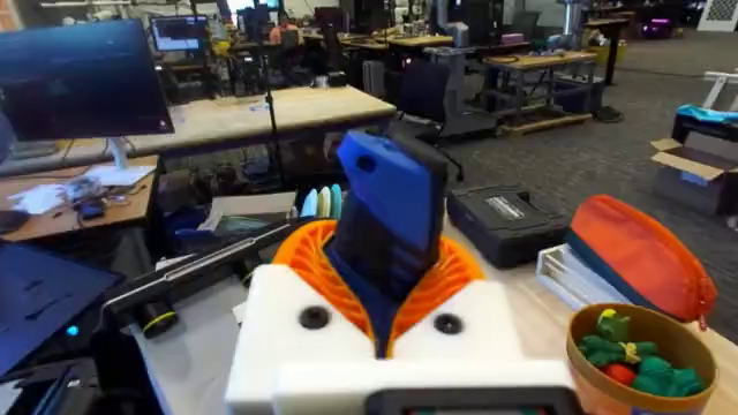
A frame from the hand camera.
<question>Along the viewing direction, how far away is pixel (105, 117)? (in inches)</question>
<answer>Approx. 48.5 in</answer>
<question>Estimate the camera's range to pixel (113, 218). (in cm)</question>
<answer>Approx. 100.8 cm</answer>
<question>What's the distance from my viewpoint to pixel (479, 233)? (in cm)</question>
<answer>Approx. 80.0 cm</answer>
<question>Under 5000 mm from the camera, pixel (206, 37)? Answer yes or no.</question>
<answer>Yes</answer>
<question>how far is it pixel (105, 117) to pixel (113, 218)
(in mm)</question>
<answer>Approx. 400 mm</answer>
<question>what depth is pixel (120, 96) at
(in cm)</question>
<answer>Approx. 120.3 cm</answer>
